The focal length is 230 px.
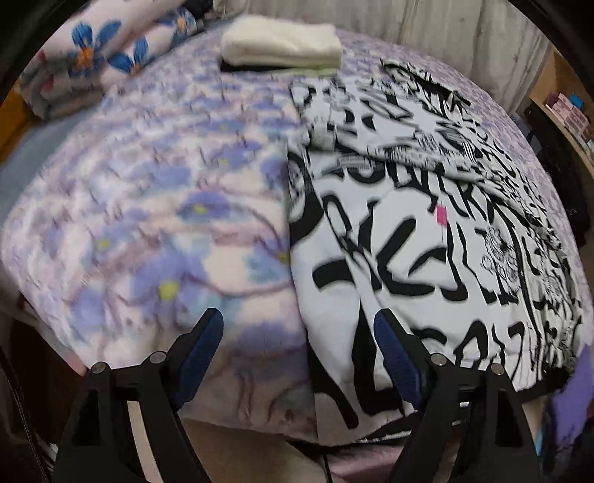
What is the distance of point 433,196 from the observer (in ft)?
0.829

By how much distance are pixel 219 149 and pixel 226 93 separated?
19.2cm

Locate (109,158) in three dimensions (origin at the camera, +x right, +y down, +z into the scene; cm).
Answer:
(-28.0, -13.9, 23.6)

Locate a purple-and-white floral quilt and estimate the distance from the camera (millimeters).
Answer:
(148, 193), 204 millimeters

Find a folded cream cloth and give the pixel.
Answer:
[281,46]

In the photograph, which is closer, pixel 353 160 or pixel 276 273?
pixel 276 273

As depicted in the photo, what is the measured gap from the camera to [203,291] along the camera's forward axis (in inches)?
6.04

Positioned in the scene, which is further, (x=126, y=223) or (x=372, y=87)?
(x=372, y=87)

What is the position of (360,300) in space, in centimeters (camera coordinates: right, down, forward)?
(4.4, 3.4, 15.1)

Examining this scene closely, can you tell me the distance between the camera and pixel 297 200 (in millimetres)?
188

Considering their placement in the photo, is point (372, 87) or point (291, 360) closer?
point (291, 360)

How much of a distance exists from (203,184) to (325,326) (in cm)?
19.1

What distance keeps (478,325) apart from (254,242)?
0.223m

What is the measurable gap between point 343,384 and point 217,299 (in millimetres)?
105

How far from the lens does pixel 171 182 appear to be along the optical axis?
219 mm

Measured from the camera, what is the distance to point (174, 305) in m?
0.142

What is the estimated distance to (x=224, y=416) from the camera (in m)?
0.123

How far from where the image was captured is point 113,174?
219mm

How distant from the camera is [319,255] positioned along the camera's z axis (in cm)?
16.4
